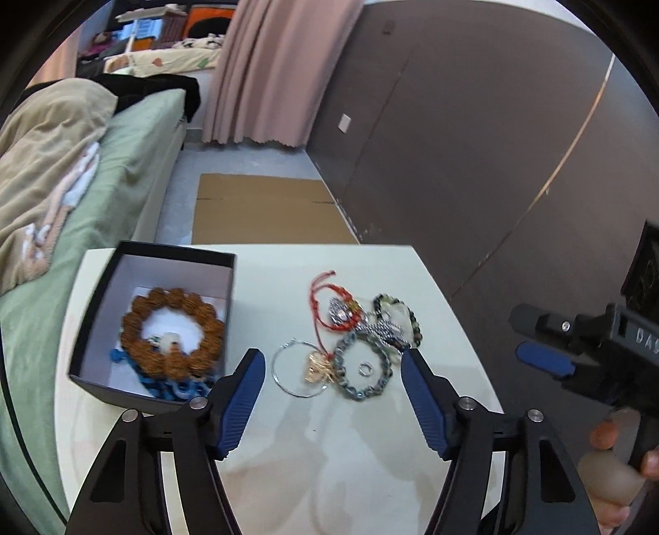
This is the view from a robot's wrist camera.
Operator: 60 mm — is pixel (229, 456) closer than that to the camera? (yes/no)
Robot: No.
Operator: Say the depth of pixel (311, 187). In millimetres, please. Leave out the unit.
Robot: 1278
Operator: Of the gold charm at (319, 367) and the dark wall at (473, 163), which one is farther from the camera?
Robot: dark wall
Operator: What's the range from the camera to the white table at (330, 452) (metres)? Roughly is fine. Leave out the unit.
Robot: 0.16
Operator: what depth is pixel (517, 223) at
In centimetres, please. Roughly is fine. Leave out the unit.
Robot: 48
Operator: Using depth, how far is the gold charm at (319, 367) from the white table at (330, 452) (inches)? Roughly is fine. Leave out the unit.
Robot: 3
